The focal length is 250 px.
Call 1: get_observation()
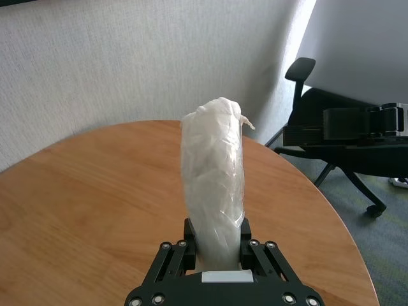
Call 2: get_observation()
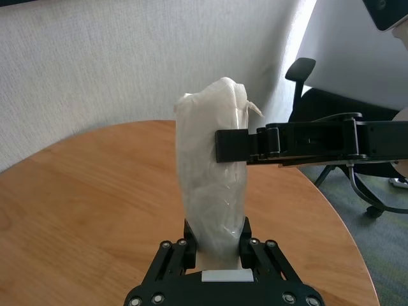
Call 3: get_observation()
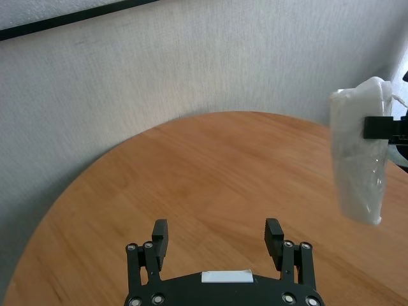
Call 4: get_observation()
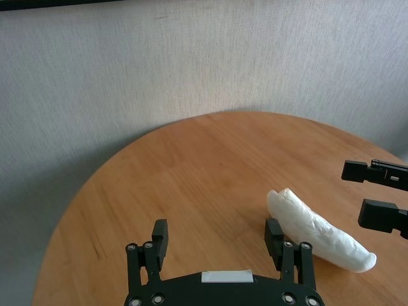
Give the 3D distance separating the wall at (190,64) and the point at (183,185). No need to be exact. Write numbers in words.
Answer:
nine inches
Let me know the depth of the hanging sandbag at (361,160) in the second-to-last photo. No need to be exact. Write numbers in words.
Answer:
nine inches
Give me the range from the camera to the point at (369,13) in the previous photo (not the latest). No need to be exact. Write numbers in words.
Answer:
twenty-nine inches
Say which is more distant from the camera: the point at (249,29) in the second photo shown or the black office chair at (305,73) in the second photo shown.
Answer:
the black office chair at (305,73) in the second photo shown
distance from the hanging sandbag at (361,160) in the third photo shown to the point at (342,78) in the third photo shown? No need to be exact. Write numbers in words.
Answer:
thirty inches
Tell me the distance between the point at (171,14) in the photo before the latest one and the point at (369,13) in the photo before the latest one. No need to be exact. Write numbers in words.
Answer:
twenty-six inches
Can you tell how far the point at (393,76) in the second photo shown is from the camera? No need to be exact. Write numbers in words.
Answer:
forty inches
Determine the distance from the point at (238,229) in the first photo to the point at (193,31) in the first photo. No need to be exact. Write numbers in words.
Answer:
twenty-four inches
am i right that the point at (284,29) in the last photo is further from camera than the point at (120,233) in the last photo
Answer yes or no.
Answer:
yes
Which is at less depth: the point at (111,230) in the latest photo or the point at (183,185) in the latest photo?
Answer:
the point at (111,230) in the latest photo
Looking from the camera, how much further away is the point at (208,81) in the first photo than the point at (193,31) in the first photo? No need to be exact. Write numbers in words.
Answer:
six inches
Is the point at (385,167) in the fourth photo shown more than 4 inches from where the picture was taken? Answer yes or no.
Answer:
yes
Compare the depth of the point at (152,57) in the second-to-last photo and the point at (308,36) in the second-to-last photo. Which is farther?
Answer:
the point at (308,36) in the second-to-last photo
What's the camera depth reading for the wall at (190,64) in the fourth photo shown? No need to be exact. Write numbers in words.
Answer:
nineteen inches
